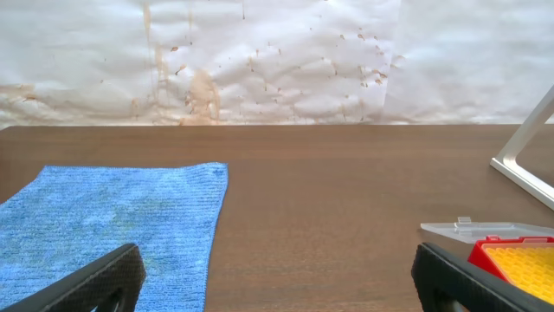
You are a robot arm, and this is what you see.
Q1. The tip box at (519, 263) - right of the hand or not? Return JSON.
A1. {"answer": true}

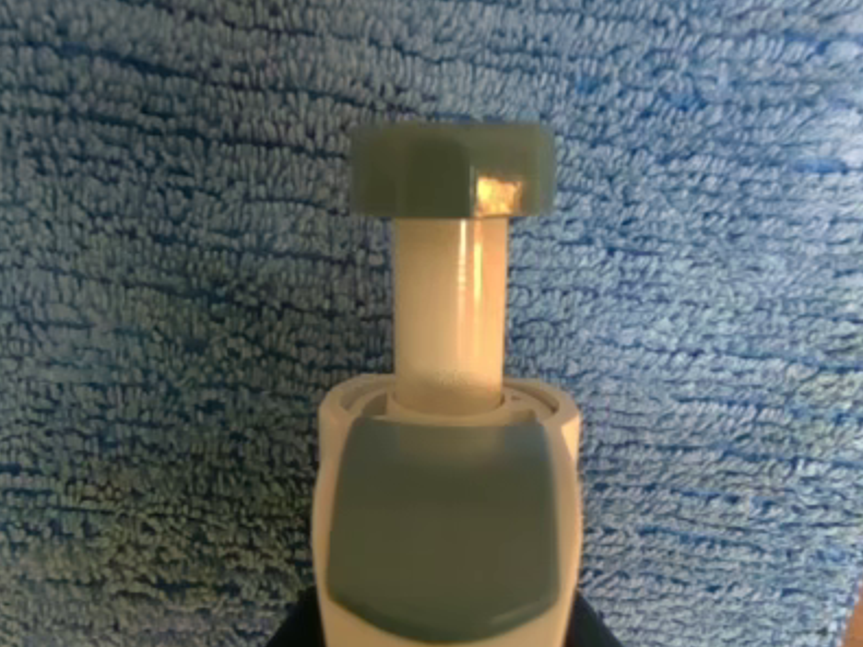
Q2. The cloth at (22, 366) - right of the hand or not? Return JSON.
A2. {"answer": false}

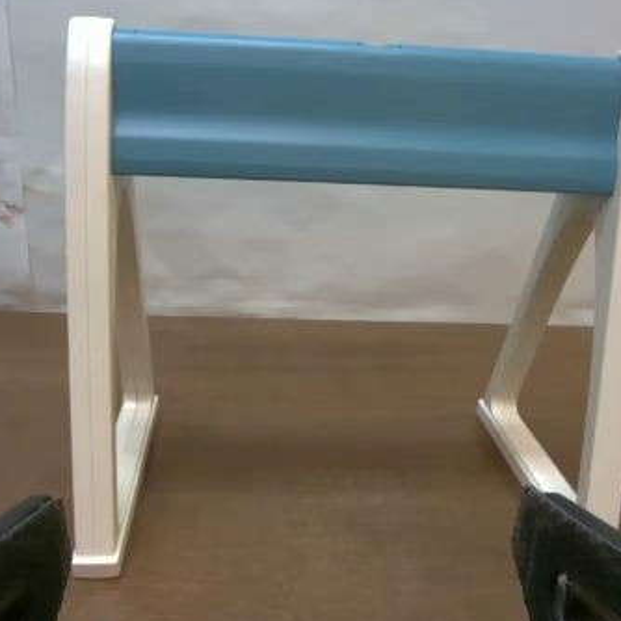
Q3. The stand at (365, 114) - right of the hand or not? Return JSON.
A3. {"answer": true}

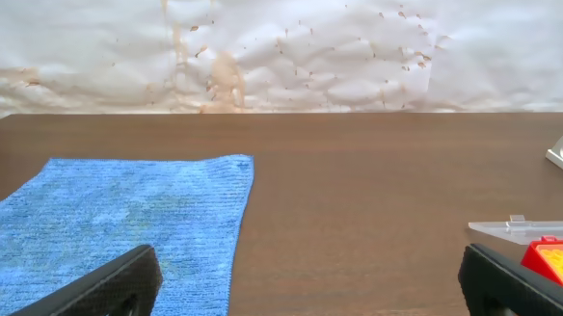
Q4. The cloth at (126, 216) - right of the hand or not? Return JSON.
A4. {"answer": false}

